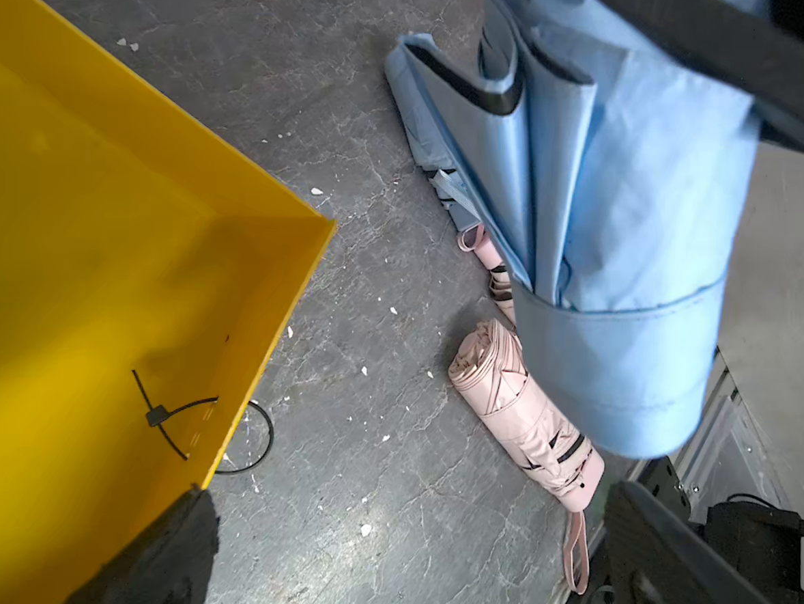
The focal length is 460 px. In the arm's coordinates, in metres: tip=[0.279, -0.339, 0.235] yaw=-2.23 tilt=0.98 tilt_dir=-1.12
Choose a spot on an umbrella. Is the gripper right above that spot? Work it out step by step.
Umbrella: pixel (630, 234)
Going straight down, the gripper lands at: (205, 473)
Error right in the picture ≈ 0.035 m
Error up in the picture ≈ 0.055 m
Picture right, in the arm's axes = (cos(yaw), sin(yaw)) = (cos(-2.23), sin(-2.23)) = (-0.612, -0.790)
Picture up, in the arm's axes = (-sin(yaw), cos(yaw)) = (0.790, -0.612)
Move = error right · picture right + error up · picture up = 0.035 · (-0.612, -0.790) + 0.055 · (0.790, -0.612) = (0.022, -0.061) m
New position = tip + move = (0.279, -0.339) + (0.022, -0.061) = (0.301, -0.400) m
Distance to move = √(0.022² + (-0.061)²) = 0.065 m
Lined up (within 0.02 m)? 0.065 ≥ 0.02, so no
